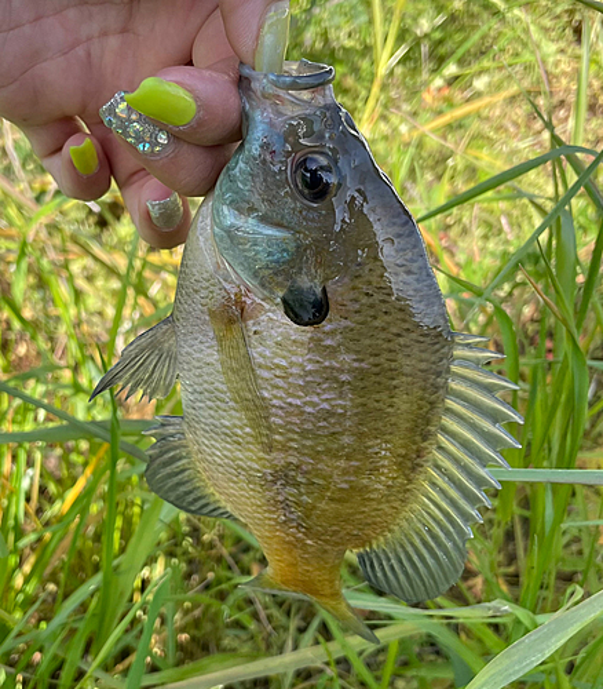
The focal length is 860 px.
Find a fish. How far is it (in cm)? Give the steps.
Position in the image: (320, 363)
Endpoints: (245, 65), (373, 640)
Apparent span = √((373 − 245)² + (640 − 65)²) = 589 px
Real span ≈ 14.5 cm
Depth = focal length × real span / apparent span = 860 × 14.5 / 589 = 21.2 cm
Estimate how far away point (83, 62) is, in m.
0.276
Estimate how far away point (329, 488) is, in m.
0.219
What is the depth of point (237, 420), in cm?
21.9
